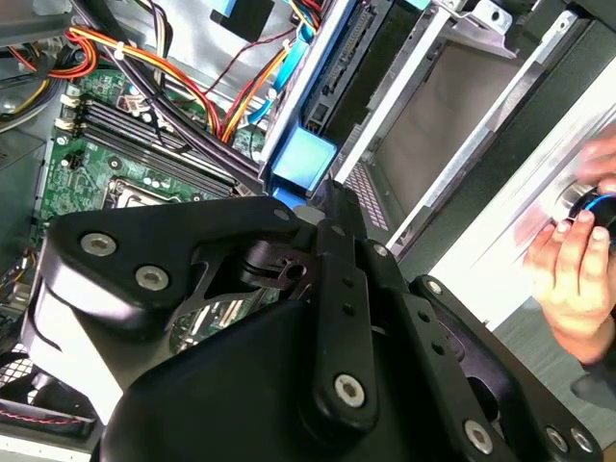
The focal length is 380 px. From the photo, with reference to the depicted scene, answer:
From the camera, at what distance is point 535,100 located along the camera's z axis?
0.156 meters

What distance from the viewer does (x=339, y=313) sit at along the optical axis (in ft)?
0.267

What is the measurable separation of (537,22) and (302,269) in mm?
133

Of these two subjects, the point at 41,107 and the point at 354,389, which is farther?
the point at 41,107

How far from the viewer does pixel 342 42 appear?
0.551 feet

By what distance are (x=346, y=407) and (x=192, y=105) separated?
0.298 metres

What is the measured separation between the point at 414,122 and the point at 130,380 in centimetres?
27.2

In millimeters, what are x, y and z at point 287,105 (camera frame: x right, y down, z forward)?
(-10, -59, 182)

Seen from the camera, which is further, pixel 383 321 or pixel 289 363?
pixel 383 321

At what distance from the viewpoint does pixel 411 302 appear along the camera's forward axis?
0.323 feet

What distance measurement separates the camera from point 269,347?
74 mm

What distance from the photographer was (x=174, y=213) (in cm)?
9.2

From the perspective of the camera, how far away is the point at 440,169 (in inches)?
8.99

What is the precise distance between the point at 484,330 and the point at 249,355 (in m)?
0.074

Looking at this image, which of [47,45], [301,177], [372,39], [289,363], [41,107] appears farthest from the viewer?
[41,107]

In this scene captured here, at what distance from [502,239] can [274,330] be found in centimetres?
39.5

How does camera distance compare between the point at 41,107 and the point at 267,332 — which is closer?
the point at 267,332

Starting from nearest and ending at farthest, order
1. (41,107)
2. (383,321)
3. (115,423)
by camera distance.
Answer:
(115,423), (383,321), (41,107)

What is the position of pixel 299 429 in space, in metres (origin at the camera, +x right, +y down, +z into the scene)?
(-0.001, 0.033, 0.062)

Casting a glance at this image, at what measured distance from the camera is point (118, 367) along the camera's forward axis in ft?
0.215

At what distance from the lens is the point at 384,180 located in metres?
0.298

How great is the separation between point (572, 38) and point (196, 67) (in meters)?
0.256

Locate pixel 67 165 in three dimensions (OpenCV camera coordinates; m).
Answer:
(-0.203, -0.054, 0.320)
